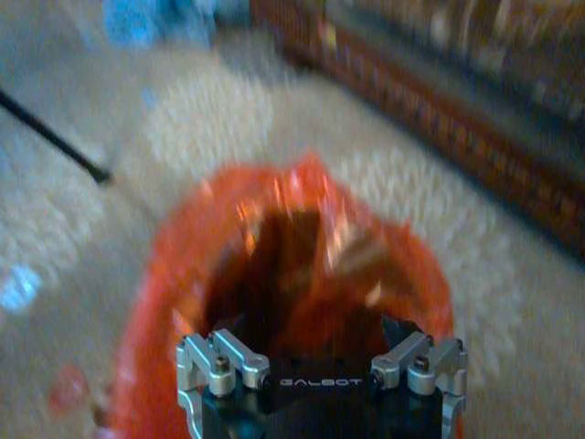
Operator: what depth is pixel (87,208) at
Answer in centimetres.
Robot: 67
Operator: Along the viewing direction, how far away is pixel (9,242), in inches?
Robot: 24
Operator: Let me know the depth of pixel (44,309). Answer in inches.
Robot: 22
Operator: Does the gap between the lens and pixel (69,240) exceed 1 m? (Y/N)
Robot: N
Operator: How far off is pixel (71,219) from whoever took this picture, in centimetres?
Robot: 65
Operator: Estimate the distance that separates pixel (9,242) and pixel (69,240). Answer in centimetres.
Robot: 12
